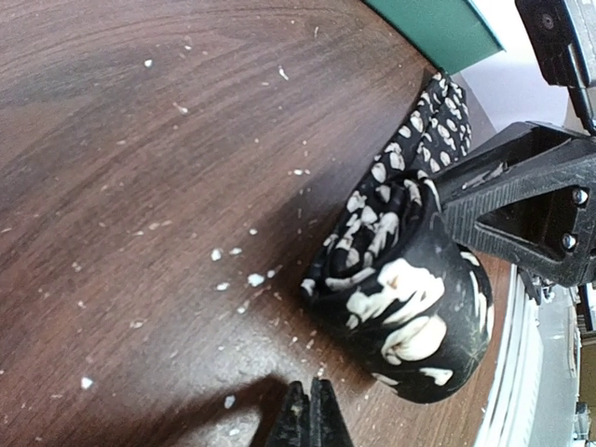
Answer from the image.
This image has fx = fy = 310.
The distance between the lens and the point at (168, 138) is 10 centimetres.
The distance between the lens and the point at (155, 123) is 9 centimetres.
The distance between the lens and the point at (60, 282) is 6 centimetres.
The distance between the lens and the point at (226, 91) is 12 centimetres.
